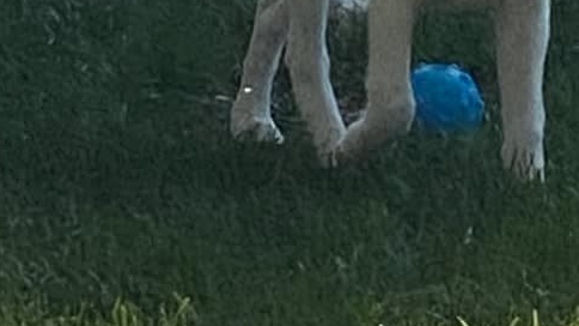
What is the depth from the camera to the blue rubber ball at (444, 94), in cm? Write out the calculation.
Opposite edges: (414, 98), (482, 98)
Physical span across the line of sight ≈ 15.0 cm
Span in the image = 482 - 414 = 68 px
Focal length ≈ 2470 px
Depth = focal length * physical span / span in the image = 2470 * 15.0 / 68 = 544.9 cm
